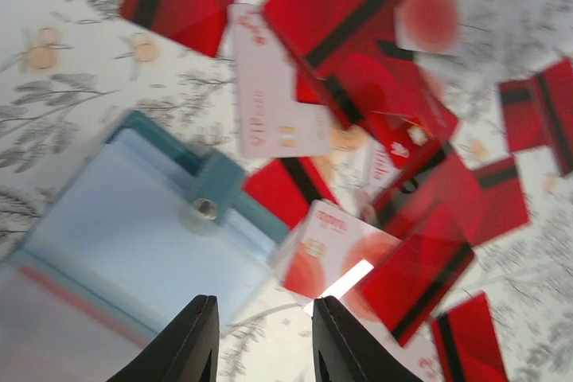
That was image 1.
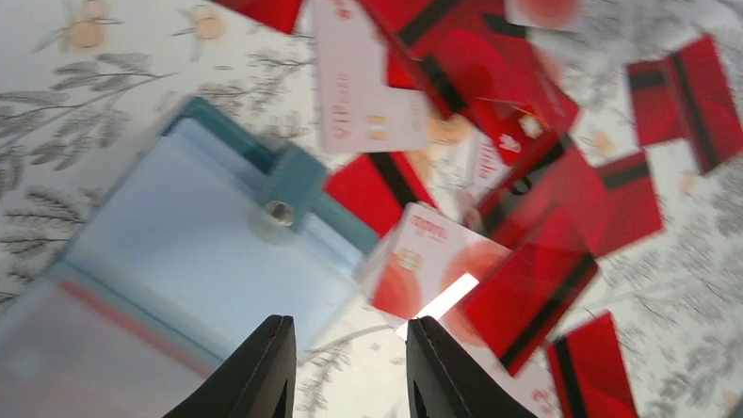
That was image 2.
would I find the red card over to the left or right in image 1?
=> right
